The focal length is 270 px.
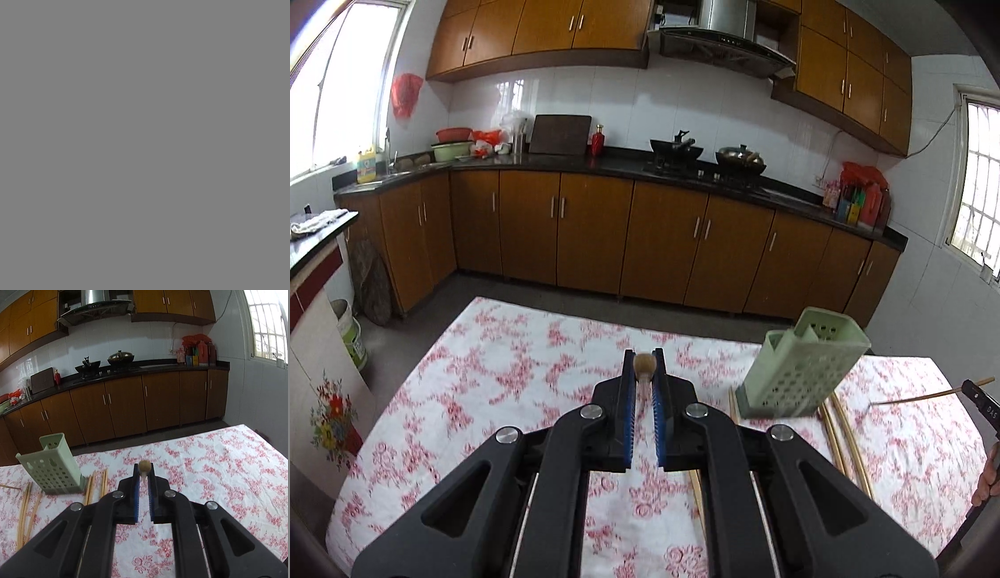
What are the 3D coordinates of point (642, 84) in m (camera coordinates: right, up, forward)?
(-0.008, 1.350, 1.449)

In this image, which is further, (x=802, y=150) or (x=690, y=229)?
(x=802, y=150)

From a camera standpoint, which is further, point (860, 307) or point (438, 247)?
point (860, 307)

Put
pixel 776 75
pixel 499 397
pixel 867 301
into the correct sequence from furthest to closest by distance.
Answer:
1. pixel 867 301
2. pixel 776 75
3. pixel 499 397

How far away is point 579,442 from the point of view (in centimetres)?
6.1

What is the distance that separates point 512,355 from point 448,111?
2409 millimetres

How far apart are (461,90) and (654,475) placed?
2.638m

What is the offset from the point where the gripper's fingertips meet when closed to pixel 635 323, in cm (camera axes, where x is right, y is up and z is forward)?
(-4.7, -15.2, 132.9)

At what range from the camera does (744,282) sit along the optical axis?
4.912 feet

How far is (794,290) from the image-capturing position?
59.24 inches

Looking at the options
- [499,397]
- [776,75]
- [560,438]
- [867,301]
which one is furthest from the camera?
[867,301]

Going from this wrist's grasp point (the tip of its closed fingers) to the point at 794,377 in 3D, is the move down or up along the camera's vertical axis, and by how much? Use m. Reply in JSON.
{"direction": "down", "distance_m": 0.065}

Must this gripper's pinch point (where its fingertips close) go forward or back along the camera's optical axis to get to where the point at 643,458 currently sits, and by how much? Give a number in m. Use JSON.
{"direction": "forward", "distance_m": 0.116}

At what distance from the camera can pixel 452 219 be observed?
4.483 ft

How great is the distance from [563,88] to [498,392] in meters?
1.957

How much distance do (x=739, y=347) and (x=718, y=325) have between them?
1169 mm

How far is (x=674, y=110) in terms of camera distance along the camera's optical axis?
5.015ft

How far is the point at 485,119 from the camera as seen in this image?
5.073 ft

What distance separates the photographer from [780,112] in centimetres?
146.0

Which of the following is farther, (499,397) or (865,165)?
(865,165)

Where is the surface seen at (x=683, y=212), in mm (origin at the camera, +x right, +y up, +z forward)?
(195, 379, 1324)

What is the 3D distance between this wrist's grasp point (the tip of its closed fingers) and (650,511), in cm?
18.5

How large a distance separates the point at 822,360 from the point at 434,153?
7.808 ft

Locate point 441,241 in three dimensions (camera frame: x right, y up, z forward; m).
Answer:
(-1.224, 0.287, 1.301)

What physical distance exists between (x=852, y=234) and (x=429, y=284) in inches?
100.68

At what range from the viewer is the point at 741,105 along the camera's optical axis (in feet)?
4.823

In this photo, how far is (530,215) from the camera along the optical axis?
53.32 inches
